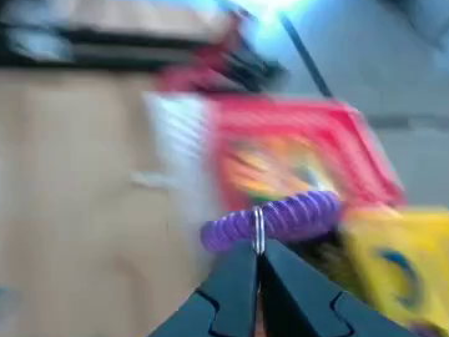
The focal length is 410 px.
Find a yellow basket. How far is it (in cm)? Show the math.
Location: (432, 285)
Edges: (436, 209), (436, 330)
Size in pixels = 330 - 209 = 121 px
Actual size ≈ 10.0 cm
Distance from the camera = focal length * actual size / size in pixels = 410 * 10.0 / 121 = 33.9 cm
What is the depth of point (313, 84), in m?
2.179
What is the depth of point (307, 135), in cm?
38.5
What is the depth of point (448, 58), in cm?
285.5
